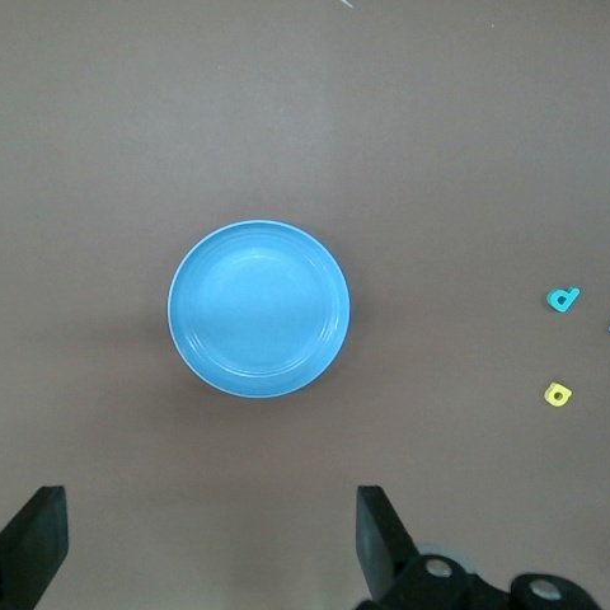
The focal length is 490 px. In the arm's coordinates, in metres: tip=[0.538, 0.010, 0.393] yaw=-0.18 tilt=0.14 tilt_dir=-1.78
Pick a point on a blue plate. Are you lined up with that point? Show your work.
Blue plate: pixel (258, 305)
Where the gripper would land: (235, 286)
Offset right in the picture ≈ 0.025 m
Offset up in the picture ≈ -0.022 m
Picture right, in the arm's axes = (cos(yaw), sin(yaw)) = (cos(-0.18), sin(-0.18)) = (0.984, -0.179)
Picture up, in the arm's axes = (-sin(yaw), cos(yaw)) = (0.179, 0.984)
Move = offset right × picture right + offset up × picture up = 0.025 × (0.984, -0.179) + (-0.022) × (0.179, 0.984) = (0.021, -0.026) m
New position = tip + move = (0.538, 0.010) + (0.021, -0.026) = (0.559, -0.016) m
Distance to move = √(0.021² + (-0.026)²) = 0.033 m
Lined up (within 0.02 m)? 0.033 ≥ 0.02, so no
